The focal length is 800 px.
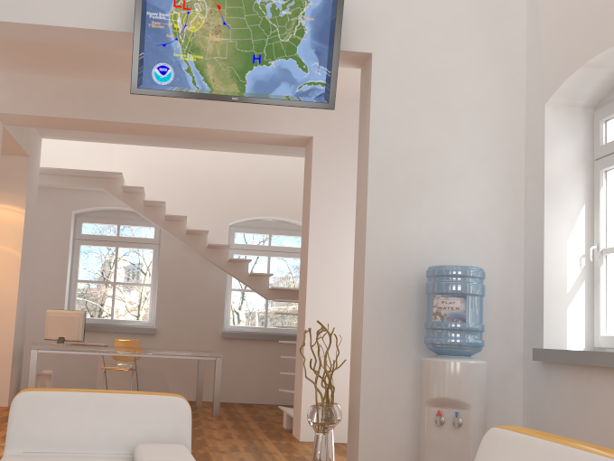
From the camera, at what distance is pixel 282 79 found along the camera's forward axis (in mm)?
5432

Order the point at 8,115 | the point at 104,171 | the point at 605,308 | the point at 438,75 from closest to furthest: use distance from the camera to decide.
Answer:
the point at 605,308 → the point at 438,75 → the point at 8,115 → the point at 104,171

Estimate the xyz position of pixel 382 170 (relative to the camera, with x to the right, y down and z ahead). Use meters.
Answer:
(0.52, -0.41, 5.57)

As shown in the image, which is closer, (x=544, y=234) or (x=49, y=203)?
(x=544, y=234)

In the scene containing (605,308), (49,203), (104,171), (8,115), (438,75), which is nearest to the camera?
(605,308)

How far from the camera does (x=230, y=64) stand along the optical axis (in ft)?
17.6

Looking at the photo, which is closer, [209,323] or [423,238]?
[423,238]

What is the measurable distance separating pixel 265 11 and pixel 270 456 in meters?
3.57

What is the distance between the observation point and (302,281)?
26.7 ft

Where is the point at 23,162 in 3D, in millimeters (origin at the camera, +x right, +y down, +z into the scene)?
(-3444, -830, 9552)

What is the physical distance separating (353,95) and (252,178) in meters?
4.18

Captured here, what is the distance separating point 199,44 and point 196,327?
6.81 metres

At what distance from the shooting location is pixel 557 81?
210 inches

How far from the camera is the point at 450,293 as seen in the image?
16.8 feet

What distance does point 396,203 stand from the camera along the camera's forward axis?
18.2 ft

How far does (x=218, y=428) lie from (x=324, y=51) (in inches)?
175

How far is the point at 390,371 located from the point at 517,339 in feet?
3.01

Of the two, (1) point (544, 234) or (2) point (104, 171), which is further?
(2) point (104, 171)

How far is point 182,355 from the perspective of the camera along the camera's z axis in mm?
10479

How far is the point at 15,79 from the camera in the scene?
766 cm

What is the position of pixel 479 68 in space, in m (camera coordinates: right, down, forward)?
(1.22, -1.15, 5.78)

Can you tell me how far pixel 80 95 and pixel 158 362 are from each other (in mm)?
4861

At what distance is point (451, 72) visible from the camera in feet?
18.8
